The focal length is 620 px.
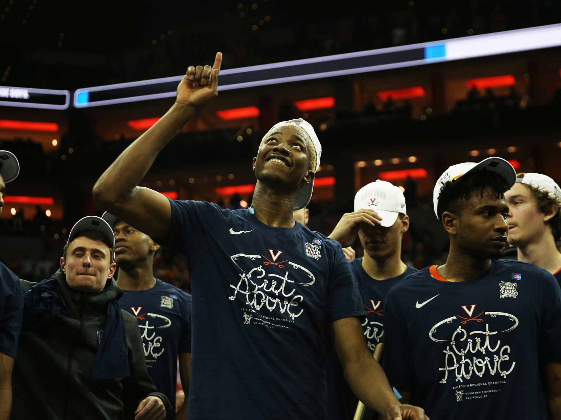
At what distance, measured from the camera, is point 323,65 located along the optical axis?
22.6 m

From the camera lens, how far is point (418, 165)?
2386cm

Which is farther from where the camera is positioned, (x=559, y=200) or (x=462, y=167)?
(x=559, y=200)

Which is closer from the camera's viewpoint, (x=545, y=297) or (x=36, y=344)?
(x=545, y=297)

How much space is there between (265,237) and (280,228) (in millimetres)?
103

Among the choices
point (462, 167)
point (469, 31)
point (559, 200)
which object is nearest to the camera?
point (462, 167)

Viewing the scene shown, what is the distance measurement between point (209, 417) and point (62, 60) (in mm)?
30025

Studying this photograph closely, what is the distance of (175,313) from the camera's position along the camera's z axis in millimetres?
4637

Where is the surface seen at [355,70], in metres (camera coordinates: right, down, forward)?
(2.69, -5.03, 22.31)

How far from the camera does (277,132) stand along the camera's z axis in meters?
2.86

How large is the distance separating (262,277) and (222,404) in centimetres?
51

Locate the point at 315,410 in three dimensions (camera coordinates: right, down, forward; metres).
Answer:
(0.14, 0.79, 2.44)

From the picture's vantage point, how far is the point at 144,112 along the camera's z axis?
1071 inches

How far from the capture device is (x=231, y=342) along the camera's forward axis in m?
2.41

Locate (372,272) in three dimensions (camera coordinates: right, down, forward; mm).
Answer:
(593, 407, 4010)

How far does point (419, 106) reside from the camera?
24.8 metres

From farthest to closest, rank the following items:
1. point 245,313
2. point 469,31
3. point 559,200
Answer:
point 469,31 > point 559,200 > point 245,313

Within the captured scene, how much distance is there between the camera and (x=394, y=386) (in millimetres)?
2770

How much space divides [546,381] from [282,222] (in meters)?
1.31

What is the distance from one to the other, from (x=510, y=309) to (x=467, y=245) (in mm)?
338

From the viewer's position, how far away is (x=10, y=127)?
27.7 m

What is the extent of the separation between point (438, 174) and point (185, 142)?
957 cm

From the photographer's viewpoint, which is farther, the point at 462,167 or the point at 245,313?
the point at 462,167
